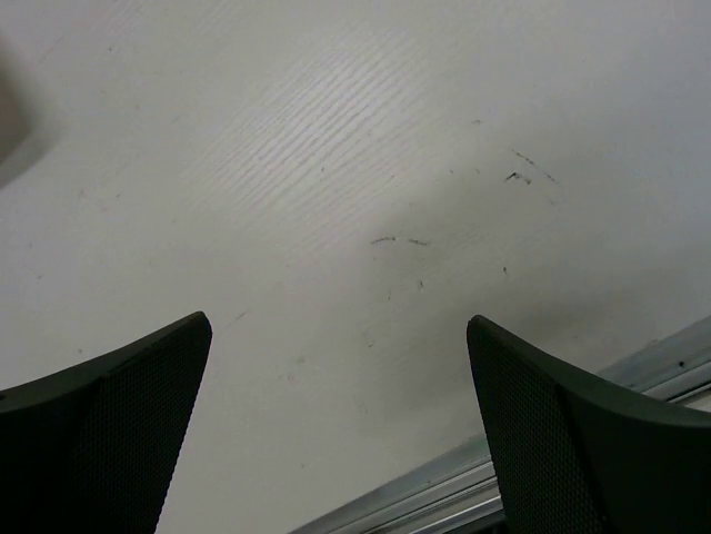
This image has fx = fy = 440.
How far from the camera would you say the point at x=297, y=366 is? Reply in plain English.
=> 303 millimetres from the camera.
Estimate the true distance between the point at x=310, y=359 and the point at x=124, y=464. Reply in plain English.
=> roughly 205 millimetres
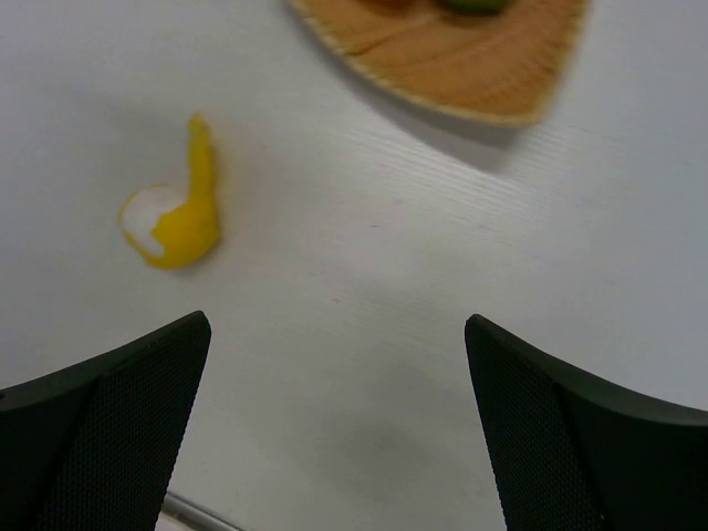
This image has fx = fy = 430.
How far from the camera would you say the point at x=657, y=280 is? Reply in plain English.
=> 293 millimetres from the camera.
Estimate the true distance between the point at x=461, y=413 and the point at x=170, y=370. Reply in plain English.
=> roughly 255 millimetres
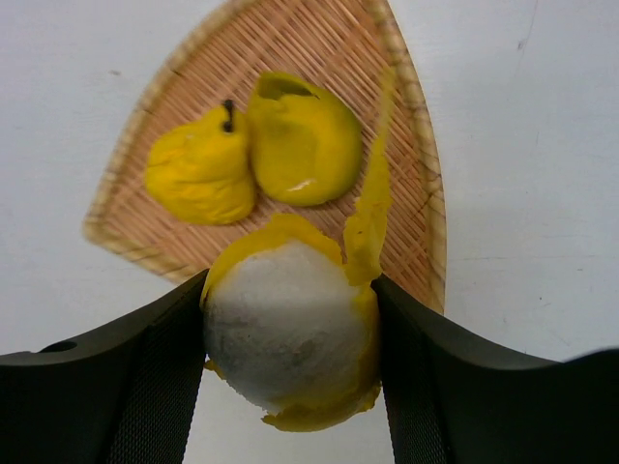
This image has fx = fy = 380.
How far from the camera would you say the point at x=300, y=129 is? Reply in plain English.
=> 189 millimetres from the camera.
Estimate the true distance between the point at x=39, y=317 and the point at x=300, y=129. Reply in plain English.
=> roughly 270 millimetres
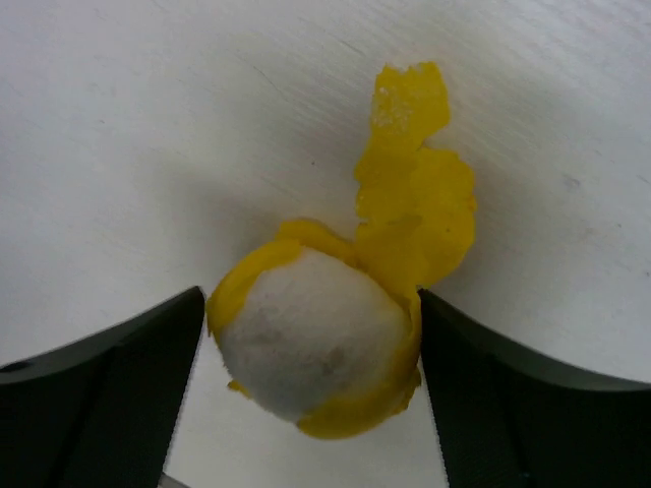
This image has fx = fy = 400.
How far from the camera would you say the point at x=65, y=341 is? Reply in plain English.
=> 230 millimetres from the camera.
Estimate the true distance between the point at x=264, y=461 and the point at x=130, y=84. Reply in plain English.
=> roughly 214 millimetres
